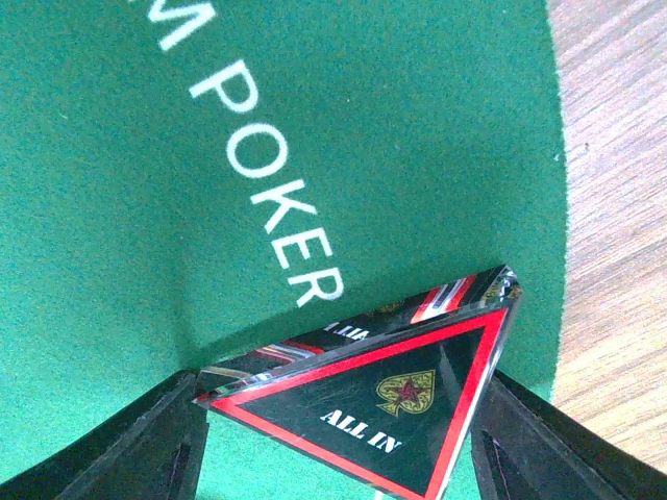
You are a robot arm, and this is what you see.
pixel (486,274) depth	7.7 cm
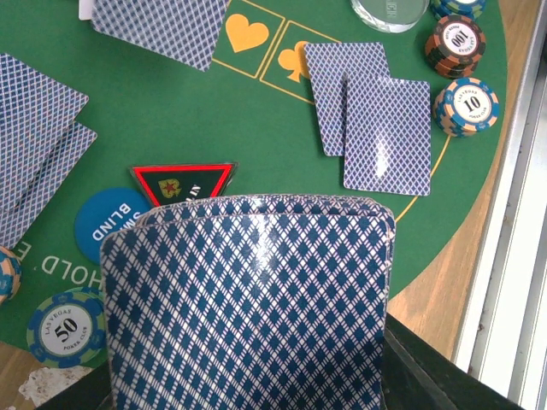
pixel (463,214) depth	23.2 cm
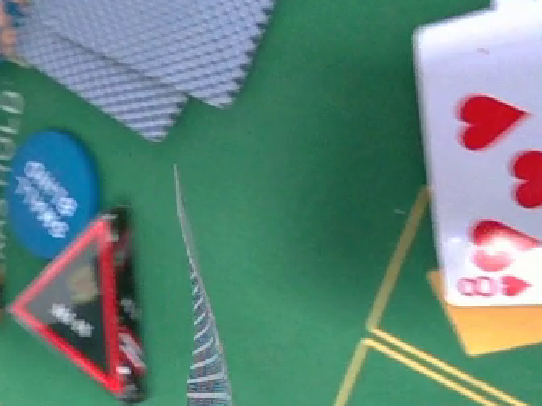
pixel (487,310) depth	15.9 cm
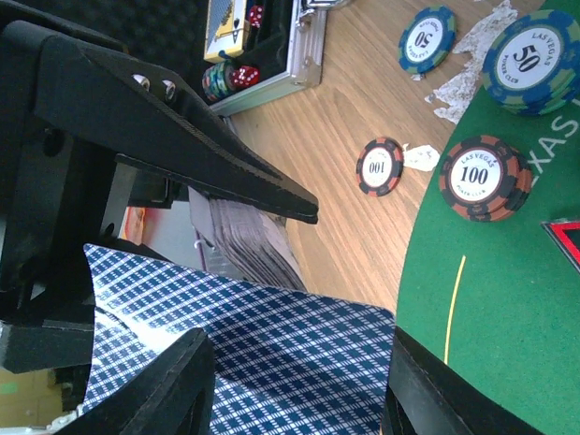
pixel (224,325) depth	8.7 cm
